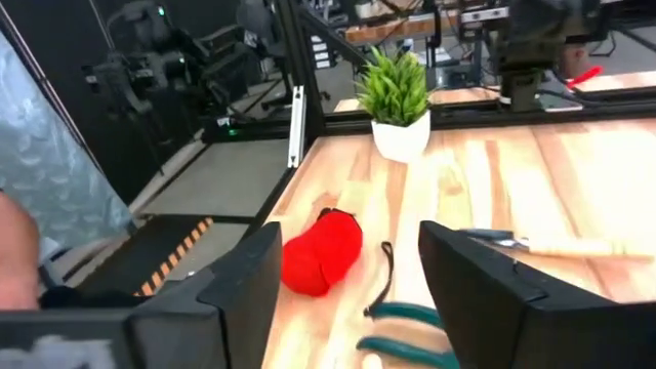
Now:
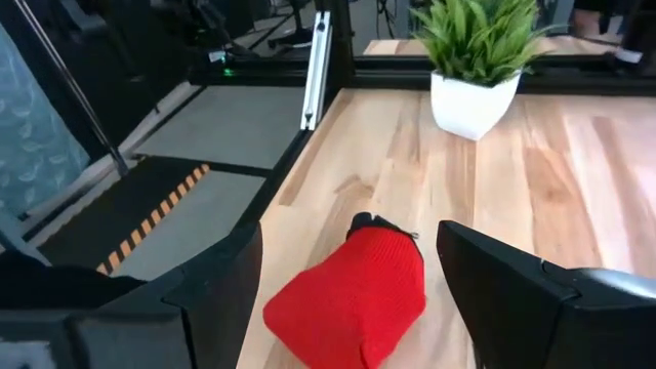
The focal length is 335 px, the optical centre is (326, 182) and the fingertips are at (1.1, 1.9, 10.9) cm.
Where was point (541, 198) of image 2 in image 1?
[444, 193]
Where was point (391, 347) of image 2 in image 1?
[340, 276]
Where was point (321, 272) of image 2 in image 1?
[302, 239]
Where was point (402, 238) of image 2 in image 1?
[347, 217]
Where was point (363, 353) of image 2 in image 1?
[325, 279]
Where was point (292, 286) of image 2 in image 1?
[285, 248]
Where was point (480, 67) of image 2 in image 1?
[396, 115]
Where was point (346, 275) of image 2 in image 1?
[315, 237]
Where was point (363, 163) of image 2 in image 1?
[331, 184]
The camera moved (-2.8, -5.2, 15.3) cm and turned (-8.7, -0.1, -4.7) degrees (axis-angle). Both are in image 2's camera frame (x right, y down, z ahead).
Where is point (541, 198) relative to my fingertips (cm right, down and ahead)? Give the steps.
In image 1: (444, 193)
Lens distortion: small
Corrected for the turn = (444, 193) rotated by (8.7, 0.1, 4.7) degrees = (446, 152)
Disparity in x = 446 - 541 = -95 px
Pixels from centre = 446 - 326 = 120 px
Depth = (focal length * move right - pixels from centre * move ahead) / disparity = (335 * (-2.8) - 120 * 15.3) / (-95) = (-938 - 1836) / (-95) = -2774 / (-95) = 29.2 cm
Right of the camera ≈ 19.0 cm
Down from the camera ≈ 1.4 cm
From the fingertips = (right, down, depth) - fingertips = (19.0, 1.4, 29.2) - (1.1, 1.9, 10.9) = (17.9, -0.5, 18.3) cm
Between the fingers? no
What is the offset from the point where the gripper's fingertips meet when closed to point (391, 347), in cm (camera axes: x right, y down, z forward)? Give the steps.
In image 1: (340, 276)
Lens distortion: small
Corrected for the turn = (340, 276) rotated by (8.7, 0.1, 4.7) degrees = (335, 224)
Disparity in y = 224 - 347 = -123 px
Pixels from centre = 224 - 182 = 42 px
Depth = (focal length * move down - pixels from centre * move ahead) / disparity = (335 * (-5.2) - 42 * 15.3) / (-123) = (-1742 - 642.6) / (-123) = -2384.6 / (-123) = 19.4 cm
Right of the camera = (x - centre x) * depth / focal length = (391 - 326) * 19.4 / 335 = 3.8 cm
Down from the camera = (y - centre y) * depth / focal length = (347 - 182) * 19.4 / 335 = 9.6 cm
From the fingertips = (right, down, depth) - fingertips = (3.8, 9.6, 19.4) - (1.1, 1.9, 10.9) = (2.7, 7.7, 8.5) cm
Between the fingers? no
